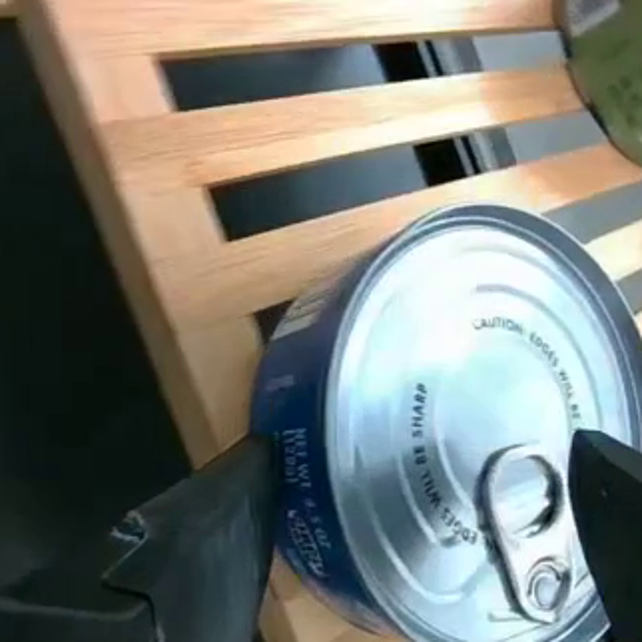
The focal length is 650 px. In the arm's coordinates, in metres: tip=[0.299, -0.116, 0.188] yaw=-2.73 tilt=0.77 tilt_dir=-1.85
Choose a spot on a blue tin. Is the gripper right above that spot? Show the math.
Blue tin: pixel (453, 431)
Going straight down, the gripper lands at: (418, 469)
Gap right in the picture: about 0.008 m
Gap up in the picture: about 0.008 m
Picture right, in the arm's axes = (cos(yaw), sin(yaw)) = (cos(-2.73), sin(-2.73)) = (-0.916, -0.400)
Picture up, in the arm's axes = (-sin(yaw), cos(yaw)) = (0.400, -0.916)
Move = gap right * picture right + gap up * picture up = 0.008 * (-0.916, -0.400) + 0.008 * (0.400, -0.916) = (-0.004, -0.011) m
Target = tip + move = (0.299, -0.116) + (-0.004, -0.011) = (0.295, -0.127) m
Distance to move = sqrt((-0.004)^2 + (-0.011)^2) = 0.012 m
Lined up (within 0.02 m)? 0.012 < 0.02, so yes
